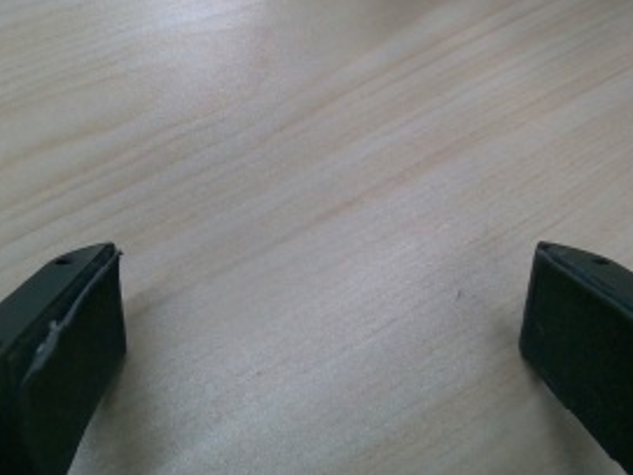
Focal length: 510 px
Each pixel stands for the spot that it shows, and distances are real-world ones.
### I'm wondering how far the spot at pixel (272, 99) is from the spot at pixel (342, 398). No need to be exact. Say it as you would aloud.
Seventy-nine millimetres.

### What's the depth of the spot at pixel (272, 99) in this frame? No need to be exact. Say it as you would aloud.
One hundred thirty-five millimetres.

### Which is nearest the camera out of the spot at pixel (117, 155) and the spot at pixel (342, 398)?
The spot at pixel (342, 398).

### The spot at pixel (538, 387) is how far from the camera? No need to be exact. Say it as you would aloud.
One hundred four millimetres.

